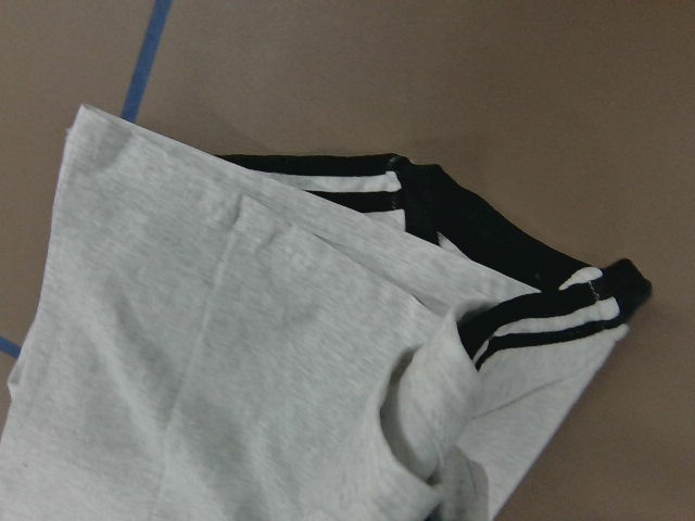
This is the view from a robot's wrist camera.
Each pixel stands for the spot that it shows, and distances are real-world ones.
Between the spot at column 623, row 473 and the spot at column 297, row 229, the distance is 227 millimeters.
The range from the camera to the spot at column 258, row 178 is 289 millimeters.
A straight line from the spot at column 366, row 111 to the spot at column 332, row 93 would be 21 millimeters long.
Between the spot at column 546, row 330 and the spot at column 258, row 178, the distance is 176 millimeters.
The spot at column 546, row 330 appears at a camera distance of 254 millimeters.
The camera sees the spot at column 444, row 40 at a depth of 266 millimeters.
